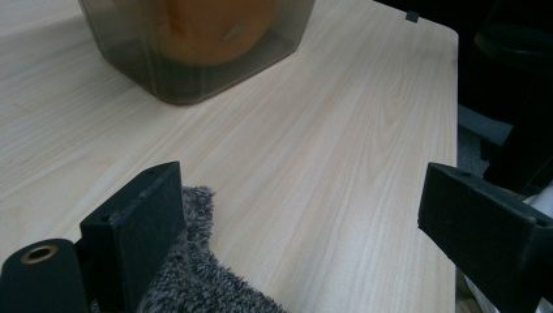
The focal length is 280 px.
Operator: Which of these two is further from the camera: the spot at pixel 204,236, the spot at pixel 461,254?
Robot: the spot at pixel 204,236
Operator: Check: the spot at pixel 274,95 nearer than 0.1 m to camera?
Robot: no
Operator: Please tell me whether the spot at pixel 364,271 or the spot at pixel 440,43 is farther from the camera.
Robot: the spot at pixel 440,43
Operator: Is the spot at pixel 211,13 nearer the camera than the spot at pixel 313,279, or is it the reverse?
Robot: the spot at pixel 313,279
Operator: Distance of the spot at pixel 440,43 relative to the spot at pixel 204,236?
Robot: about 0.464 m
